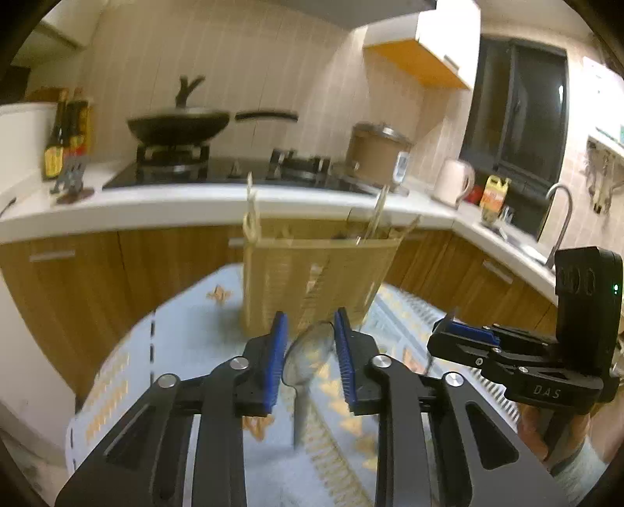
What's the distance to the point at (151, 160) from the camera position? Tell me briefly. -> It's 51.8 centimeters away.
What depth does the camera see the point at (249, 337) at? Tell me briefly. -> I'd say 28.6 centimeters.
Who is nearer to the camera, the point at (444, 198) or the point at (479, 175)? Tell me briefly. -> That's the point at (444, 198).
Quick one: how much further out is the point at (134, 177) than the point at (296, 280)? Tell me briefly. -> 16.5 centimeters behind.
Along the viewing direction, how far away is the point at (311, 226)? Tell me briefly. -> Roughly 30.3 centimeters.
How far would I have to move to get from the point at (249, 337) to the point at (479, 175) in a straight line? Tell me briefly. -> 156.3 centimeters or so.
